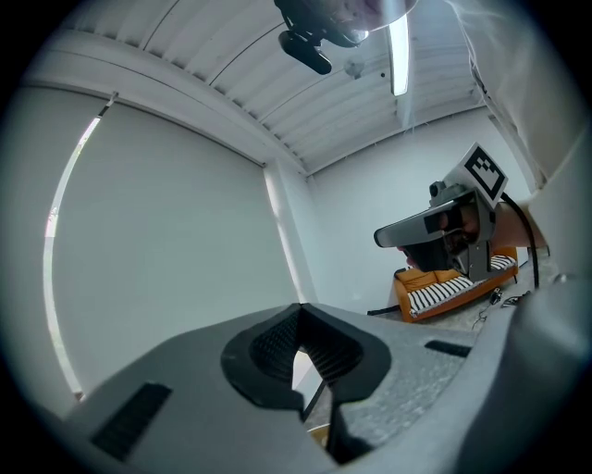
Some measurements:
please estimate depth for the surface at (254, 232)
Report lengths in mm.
1331 mm.

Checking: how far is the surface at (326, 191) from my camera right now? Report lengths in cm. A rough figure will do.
243 cm.

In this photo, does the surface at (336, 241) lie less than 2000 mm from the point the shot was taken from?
Nope.

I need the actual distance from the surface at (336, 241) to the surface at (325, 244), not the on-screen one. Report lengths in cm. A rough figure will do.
25 cm.

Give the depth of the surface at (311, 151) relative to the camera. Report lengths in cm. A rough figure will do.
237 cm.

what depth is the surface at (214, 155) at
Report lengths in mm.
1207 mm.

